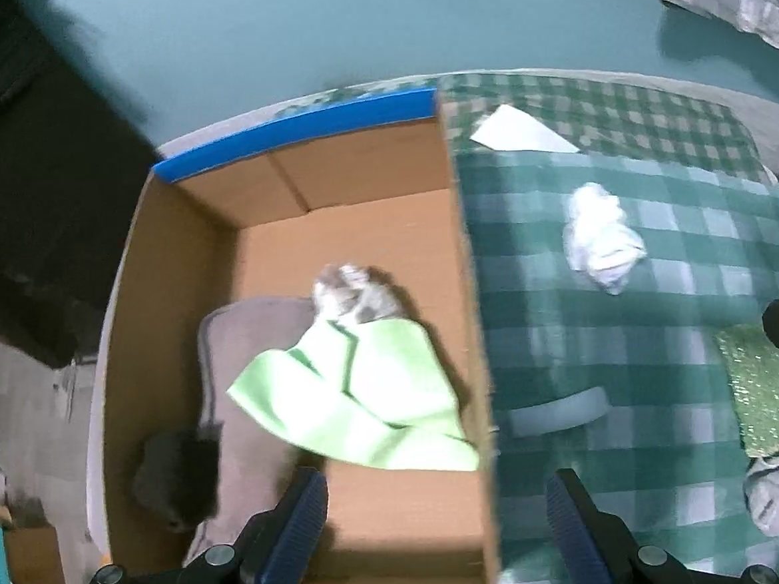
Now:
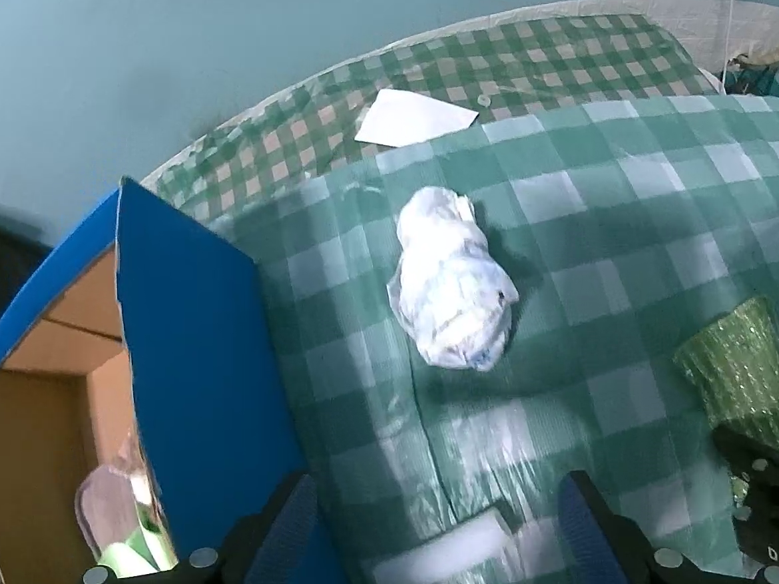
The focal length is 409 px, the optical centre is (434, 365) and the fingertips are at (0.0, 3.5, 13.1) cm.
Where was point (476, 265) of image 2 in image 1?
[629, 230]
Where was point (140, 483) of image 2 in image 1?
[330, 304]
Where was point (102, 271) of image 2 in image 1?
[375, 136]
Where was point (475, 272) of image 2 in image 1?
[628, 233]
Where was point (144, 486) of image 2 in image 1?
[334, 307]
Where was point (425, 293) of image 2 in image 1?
[598, 235]
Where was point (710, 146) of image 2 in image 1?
[760, 218]
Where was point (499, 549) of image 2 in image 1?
[599, 415]
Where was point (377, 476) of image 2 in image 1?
[520, 350]
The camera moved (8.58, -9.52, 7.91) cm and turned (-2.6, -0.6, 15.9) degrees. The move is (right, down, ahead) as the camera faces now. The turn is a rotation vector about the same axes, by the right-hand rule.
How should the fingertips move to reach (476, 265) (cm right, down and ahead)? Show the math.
In image 1: (629, 230)
Lens distortion: too large to triangulate
Depth ≈ 15.8 cm
Right of the camera ≈ 1.7 cm
Down from the camera ≈ -4.0 cm
From the fingertips = (right, down, depth) - fingertips = (1.7, -4.0, 15.8) - (0.0, 3.5, 13.1) = (1.7, -7.5, 2.7) cm
Between the fingers? no
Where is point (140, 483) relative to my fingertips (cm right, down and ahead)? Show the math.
In image 1: (330, 304)
Lens distortion: too large to triangulate
Depth ≈ 17.0 cm
Right of the camera ≈ -15.7 cm
Down from the camera ≈ 6.3 cm
From the fingertips = (right, down, depth) - fingertips = (-15.7, 6.3, 17.0) - (0.0, 3.5, 13.1) = (-15.7, 2.8, 3.9) cm
Between the fingers? no
